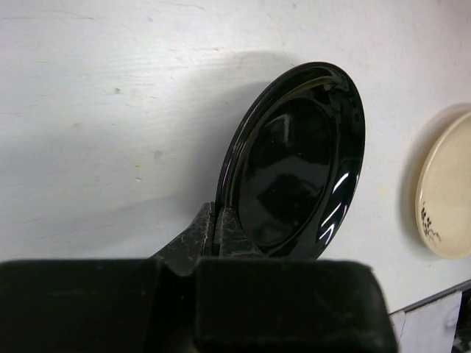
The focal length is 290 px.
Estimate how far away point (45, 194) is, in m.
0.17
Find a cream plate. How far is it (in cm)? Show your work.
Pixel: (444, 190)
Edges: (443, 133), (443, 257)
Apparent size = 257 - 133 = 124 px
True size ~ 12.6 cm
Depth = focal length * true size / apparent size = 290 * 12.6 / 124 = 29.5 cm
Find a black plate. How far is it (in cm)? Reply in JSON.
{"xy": [290, 173], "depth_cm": 19.7}
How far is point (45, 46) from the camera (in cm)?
15.2
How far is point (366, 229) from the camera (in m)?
0.26
